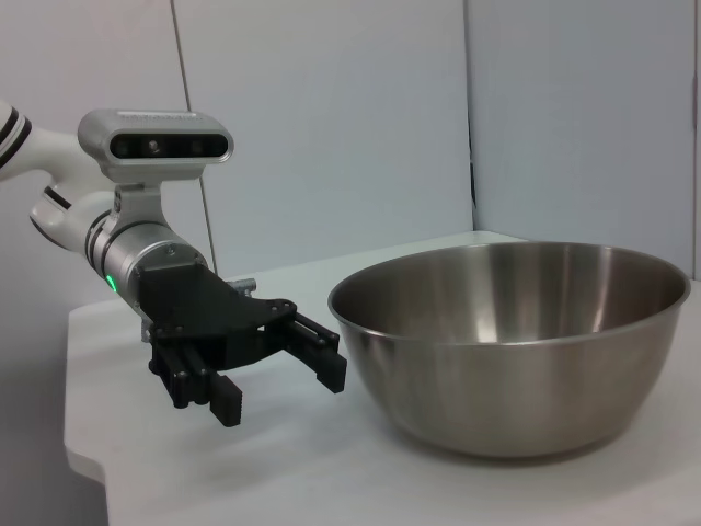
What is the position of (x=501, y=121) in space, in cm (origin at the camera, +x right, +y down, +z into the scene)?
(20.1, -20.1, 93.3)

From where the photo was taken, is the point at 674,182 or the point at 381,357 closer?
the point at 381,357

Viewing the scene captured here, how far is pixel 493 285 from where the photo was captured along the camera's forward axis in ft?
1.741

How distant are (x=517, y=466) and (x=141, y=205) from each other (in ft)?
0.934

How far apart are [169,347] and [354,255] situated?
1.939 feet

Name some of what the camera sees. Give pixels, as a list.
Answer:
- bowl (515, 340)

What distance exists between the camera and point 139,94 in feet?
2.652

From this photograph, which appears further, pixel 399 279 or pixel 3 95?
pixel 3 95

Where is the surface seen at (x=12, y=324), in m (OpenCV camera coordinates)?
(-0.410, 0.072, 0.795)

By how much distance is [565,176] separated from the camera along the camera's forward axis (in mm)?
836

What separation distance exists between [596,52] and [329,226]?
40.8 centimetres

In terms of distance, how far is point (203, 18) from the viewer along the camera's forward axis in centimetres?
81.8

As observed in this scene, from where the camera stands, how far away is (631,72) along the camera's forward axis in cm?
70.6

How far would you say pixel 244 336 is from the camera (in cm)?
39.5

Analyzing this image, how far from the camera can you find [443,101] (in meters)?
0.977

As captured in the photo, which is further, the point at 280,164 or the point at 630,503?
the point at 280,164

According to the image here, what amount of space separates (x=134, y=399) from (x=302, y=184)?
1.492ft

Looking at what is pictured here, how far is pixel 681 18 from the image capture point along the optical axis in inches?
24.97
